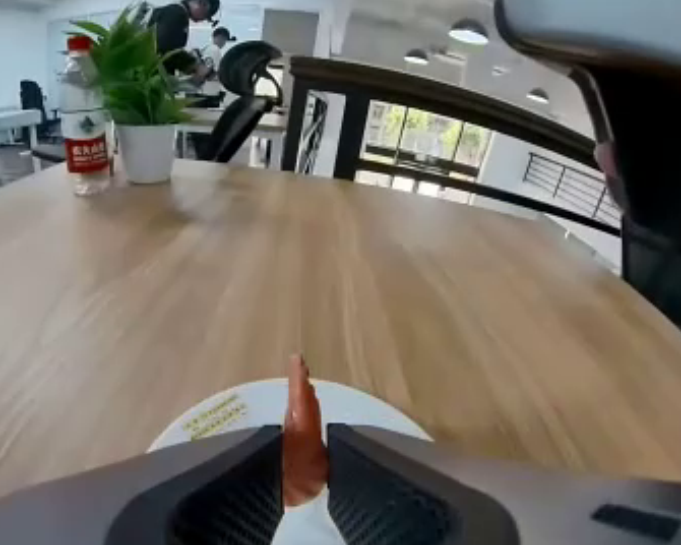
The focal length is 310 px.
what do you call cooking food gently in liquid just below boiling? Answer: simmering
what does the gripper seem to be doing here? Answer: it seems to be picking up or placing an orange-red item at a white plate.
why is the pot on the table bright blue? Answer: it's not blue, it's white
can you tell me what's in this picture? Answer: a gripper is holding a small orange-red object over a white round thing on a wooden table, with a bottle, a leafy plant and an office in the background.
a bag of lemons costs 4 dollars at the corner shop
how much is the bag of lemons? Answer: 4 dollars
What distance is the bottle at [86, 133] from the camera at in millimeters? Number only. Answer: 318
